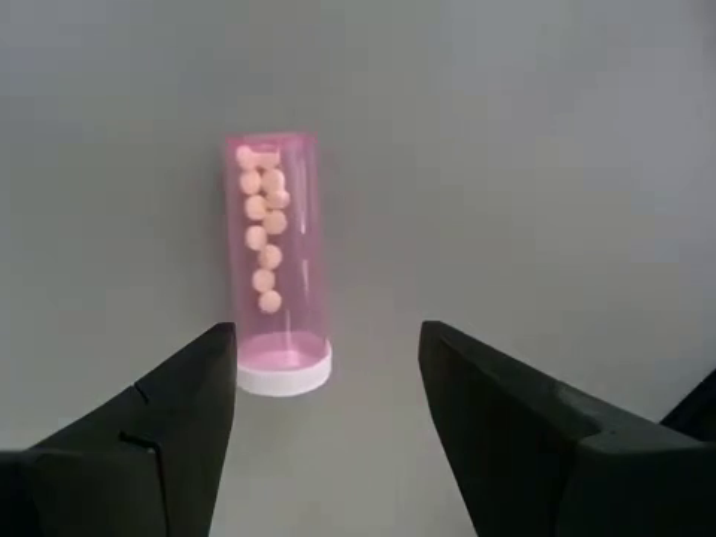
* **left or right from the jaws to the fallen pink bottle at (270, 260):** Left
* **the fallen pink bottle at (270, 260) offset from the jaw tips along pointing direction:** 18 mm
